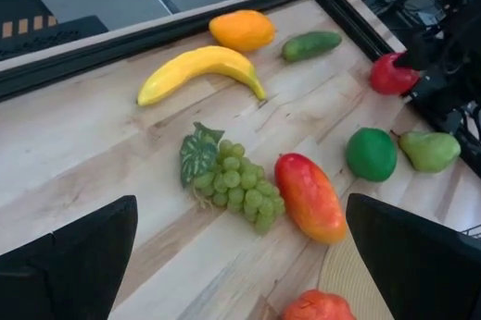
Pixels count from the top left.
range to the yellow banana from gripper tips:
32.9 cm
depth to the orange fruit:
44.3 cm
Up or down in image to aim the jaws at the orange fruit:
up
